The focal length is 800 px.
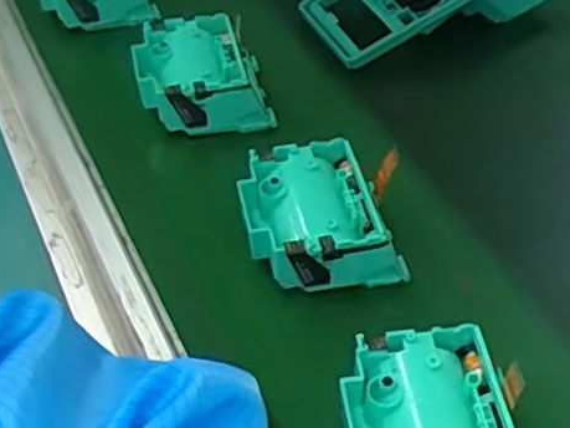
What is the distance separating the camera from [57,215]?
0.451 metres

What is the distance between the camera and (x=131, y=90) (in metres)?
0.591

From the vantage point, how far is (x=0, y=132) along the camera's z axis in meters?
0.493

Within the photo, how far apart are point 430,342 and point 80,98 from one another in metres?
0.370

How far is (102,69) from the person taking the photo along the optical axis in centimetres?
59.2

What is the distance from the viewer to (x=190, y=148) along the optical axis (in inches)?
20.24

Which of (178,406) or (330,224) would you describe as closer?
(178,406)

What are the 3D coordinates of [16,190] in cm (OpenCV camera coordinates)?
(-16.0, -1.4, 47.3)

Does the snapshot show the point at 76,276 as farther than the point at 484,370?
Yes

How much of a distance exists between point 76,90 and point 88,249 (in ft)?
0.704

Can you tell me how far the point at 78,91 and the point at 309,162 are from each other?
256 mm

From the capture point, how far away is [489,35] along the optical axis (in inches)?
22.36

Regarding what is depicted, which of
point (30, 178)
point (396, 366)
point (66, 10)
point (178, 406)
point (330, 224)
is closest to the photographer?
point (178, 406)

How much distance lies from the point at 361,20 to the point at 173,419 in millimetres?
358

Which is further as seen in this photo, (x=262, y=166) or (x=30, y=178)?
(x=30, y=178)

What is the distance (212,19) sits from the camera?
0.518 metres

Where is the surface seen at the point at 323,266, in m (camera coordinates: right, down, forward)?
(0.019, 0.026, 0.388)

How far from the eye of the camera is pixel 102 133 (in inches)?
23.76

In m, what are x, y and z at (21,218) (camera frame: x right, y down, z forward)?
(-0.152, 0.003, 0.459)

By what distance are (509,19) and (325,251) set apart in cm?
29.0

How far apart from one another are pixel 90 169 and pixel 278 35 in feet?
0.524

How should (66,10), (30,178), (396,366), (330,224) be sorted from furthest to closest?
(66,10) → (30,178) → (330,224) → (396,366)

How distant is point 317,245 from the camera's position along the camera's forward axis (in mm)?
383
